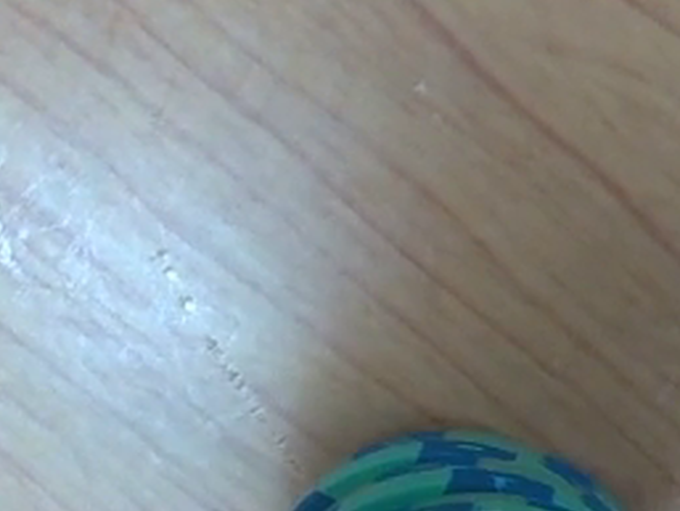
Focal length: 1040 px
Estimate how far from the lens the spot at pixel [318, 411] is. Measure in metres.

0.114 m

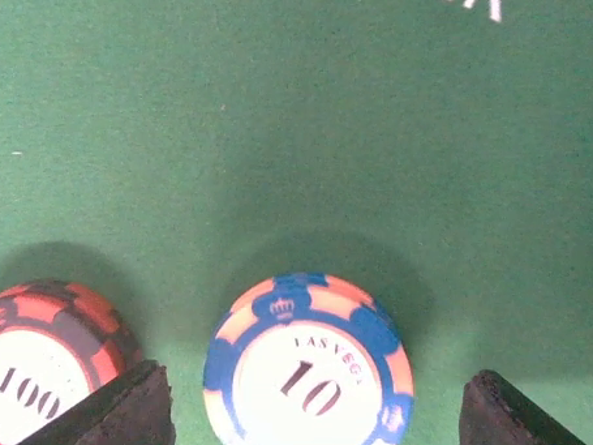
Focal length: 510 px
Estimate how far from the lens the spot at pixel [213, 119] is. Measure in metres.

0.100 m

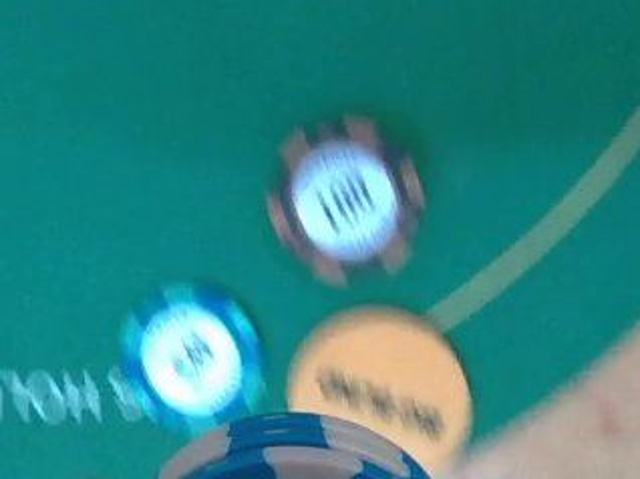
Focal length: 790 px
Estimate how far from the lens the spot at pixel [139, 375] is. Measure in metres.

0.221 m

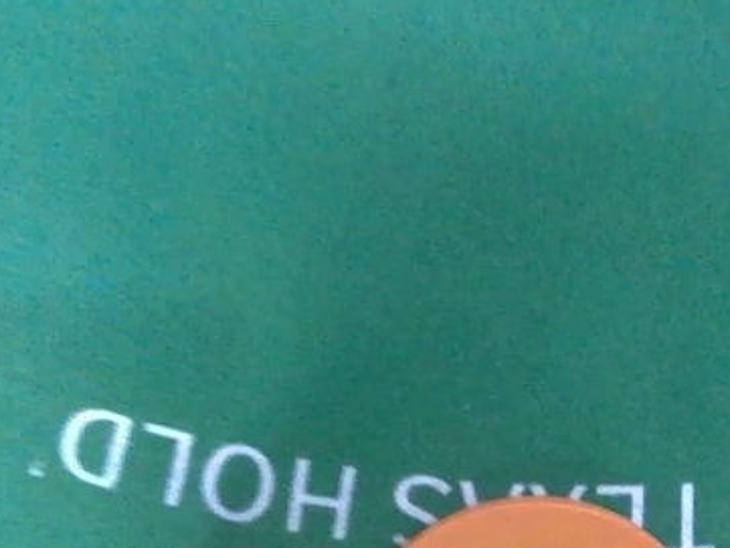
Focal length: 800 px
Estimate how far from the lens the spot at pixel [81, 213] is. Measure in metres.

0.102 m

